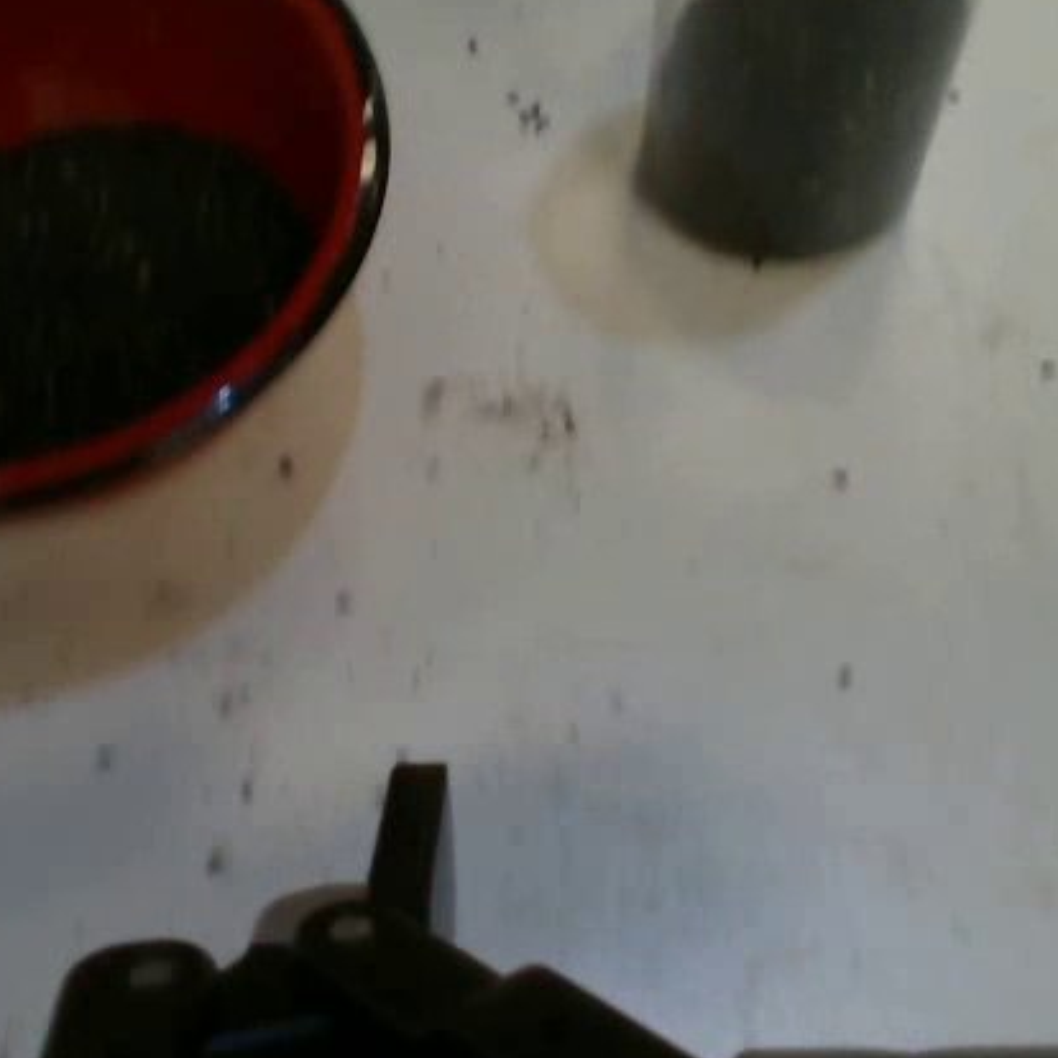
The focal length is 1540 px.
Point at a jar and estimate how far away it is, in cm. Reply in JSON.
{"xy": [803, 77], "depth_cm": 31.7}
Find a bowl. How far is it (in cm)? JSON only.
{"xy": [14, 205], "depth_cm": 36.3}
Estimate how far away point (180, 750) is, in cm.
30.8
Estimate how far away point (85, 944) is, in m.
0.289
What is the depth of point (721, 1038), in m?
0.281
